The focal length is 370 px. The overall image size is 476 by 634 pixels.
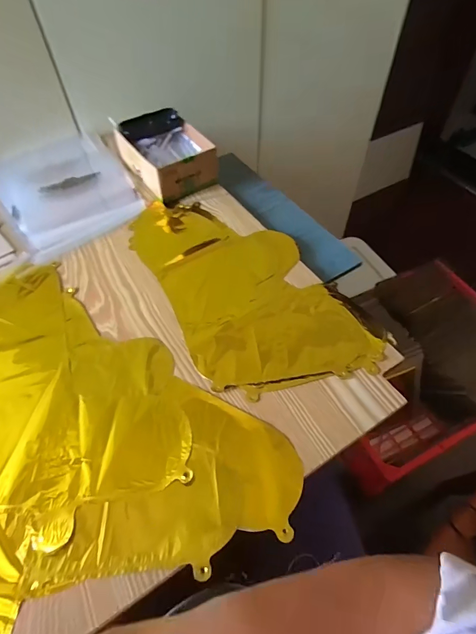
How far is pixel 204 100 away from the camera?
3.045 ft

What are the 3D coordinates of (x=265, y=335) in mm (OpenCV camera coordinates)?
(38, 25, 495)

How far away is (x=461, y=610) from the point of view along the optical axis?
22.2cm

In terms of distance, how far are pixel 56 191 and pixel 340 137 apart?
1.194 m

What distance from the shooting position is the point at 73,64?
734mm

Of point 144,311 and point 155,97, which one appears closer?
point 144,311

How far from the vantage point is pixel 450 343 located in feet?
2.669

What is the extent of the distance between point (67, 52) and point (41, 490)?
782mm

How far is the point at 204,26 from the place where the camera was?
2.701ft

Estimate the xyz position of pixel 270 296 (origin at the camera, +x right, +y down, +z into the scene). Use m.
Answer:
(0.047, -0.030, 0.534)

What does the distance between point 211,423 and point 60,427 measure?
0.576 feet

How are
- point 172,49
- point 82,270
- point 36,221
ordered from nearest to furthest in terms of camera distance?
point 82,270, point 36,221, point 172,49

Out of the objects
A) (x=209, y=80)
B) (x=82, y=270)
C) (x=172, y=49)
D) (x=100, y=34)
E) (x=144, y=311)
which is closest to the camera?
(x=144, y=311)

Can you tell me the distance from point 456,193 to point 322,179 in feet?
2.598

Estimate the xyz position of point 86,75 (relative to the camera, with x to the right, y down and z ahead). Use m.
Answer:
(-0.312, -0.499, 0.758)

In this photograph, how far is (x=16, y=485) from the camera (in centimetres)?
39.4

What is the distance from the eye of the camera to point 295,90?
1488 mm

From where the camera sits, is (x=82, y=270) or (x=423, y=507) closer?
(x=82, y=270)

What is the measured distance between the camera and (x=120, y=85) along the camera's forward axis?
804mm

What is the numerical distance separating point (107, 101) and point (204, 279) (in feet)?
1.764

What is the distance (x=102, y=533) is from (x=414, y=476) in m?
1.246

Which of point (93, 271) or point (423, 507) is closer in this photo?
point (93, 271)

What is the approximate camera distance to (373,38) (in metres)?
1.198
